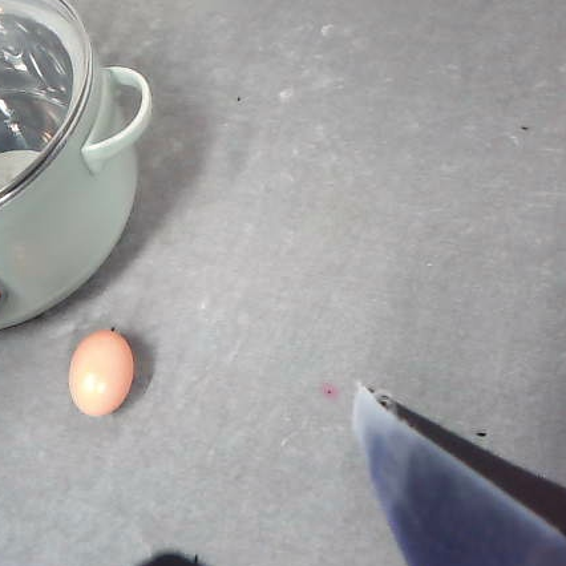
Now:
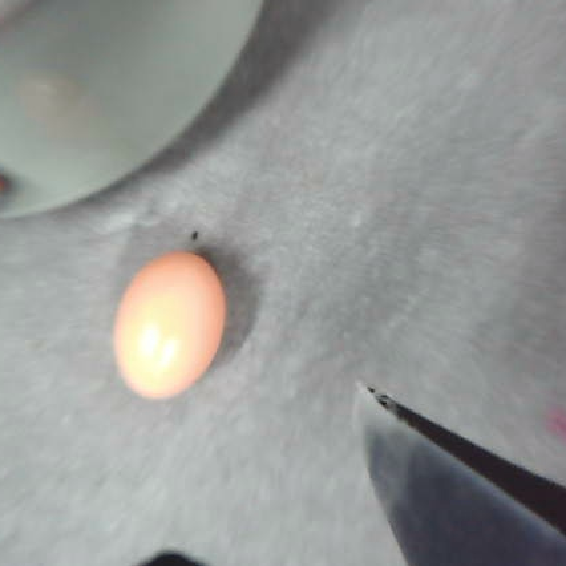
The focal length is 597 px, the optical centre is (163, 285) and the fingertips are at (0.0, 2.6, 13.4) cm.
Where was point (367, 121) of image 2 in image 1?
[200, 255]
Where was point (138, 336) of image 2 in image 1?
[82, 382]
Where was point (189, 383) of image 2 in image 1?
[117, 407]
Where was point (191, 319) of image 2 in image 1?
[113, 361]
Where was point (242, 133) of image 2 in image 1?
[133, 271]
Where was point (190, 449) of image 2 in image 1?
[123, 455]
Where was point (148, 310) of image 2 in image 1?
[87, 364]
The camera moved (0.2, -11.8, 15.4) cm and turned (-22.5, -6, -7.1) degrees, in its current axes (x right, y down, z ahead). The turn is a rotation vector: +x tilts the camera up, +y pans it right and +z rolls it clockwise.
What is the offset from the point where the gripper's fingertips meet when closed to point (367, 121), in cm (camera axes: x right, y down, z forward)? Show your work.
Same point in image 1: (200, 255)
Lens distortion: small
With the camera's turn undone = (200, 255) rotated by (22.5, 6, 7.1) degrees = (291, 10)
Disparity in y = 10 - 121 = -111 px
Pixels from centre = 10 - 285 = -275 px
Depth = (focal length · move down - pixels from centre · move ahead) / disparity = (597 · (-11.8) - (-275) · 15.4) / (-111) = (-7044.6 - (-4235)) / (-111) = -2809.6 / (-111) = 25.3 cm
Right of the camera = (x - centre x) · depth / focal length = (367 - 163) · 25.3 / 597 = 8.6 cm
Down from the camera = (y - centre y) · depth / focal length = (121 - 285) · 25.3 / 597 = -7.0 cm
Offset = (right, down, depth) - fingertips = (8.6, -7.0, 25.3) - (0.0, 2.6, 13.4) = (8.6, -9.6, 11.9) cm
Would the fingertips close on that exact spot? no
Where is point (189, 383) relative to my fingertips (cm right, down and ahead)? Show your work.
Same point in image 1: (117, 407)
Lens distortion: small
With the camera's turn undone = (117, 407) rotated by (22.5, 6, 7.1) degrees = (180, 167)
Disparity in y = 167 - 383 = -216 px
Pixels from centre = 167 - 285 = -118 px
Depth = (focal length · move down - pixels from centre · move ahead) / disparity = (597 · (-11.8) - (-118) · 15.4) / (-216) = (-7044.6 - (-1817.2)) / (-216) = -5227.4 / (-216) = 24.2 cm
Right of the camera = (x - centre x) · depth / focal length = (189 - 163) · 24.2 / 597 = 1.1 cm
Down from the camera = (y - centre y) · depth / focal length = (383 - 285) · 24.2 / 597 = 4.0 cm
Offset = (right, down, depth) - fingertips = (1.1, 4.0, 24.2) - (0.0, 2.6, 13.4) = (1.1, 1.4, 10.8) cm
Would the fingertips close on that exact spot? no
